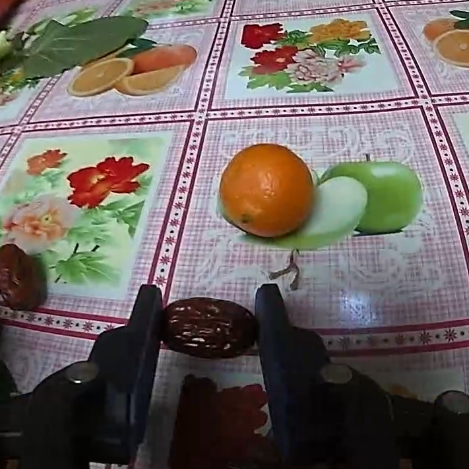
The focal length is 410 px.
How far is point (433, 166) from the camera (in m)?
0.16
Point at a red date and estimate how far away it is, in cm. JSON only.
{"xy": [209, 329], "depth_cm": 10.8}
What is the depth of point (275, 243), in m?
0.15
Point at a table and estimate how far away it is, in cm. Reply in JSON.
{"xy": [460, 289], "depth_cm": 12.0}
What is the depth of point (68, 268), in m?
0.17
